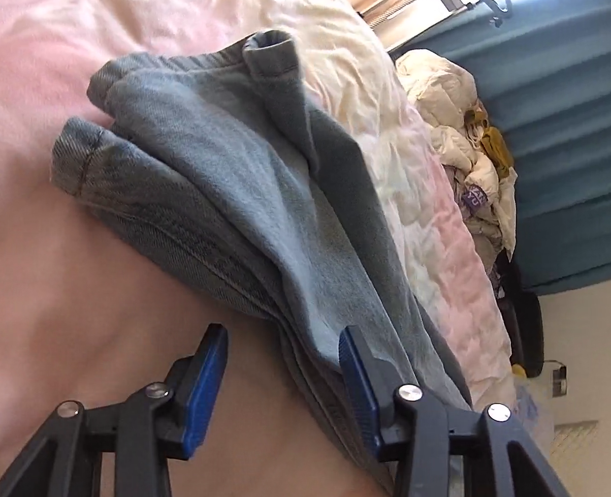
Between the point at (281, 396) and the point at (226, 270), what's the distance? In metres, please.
Around 0.083 m, point to point.
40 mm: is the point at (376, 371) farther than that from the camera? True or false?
true
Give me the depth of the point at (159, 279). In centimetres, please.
I'd say 12.1 cm.
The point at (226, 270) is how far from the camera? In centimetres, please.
I'd estimate 12.3 cm.
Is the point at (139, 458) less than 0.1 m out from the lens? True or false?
true
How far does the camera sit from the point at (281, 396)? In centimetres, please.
Approximately 15.8 cm.
